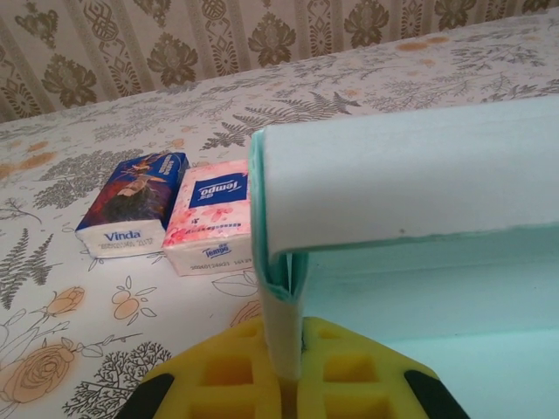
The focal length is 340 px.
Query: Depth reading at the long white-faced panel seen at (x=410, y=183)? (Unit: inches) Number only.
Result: 2.2
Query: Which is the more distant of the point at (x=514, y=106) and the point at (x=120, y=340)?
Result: point at (x=120, y=340)
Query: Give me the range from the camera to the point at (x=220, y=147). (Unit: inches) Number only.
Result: 11.8
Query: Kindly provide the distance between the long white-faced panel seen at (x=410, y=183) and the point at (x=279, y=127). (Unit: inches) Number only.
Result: 1.1
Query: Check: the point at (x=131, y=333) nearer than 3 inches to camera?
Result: no
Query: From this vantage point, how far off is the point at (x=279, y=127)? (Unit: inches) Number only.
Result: 2.8
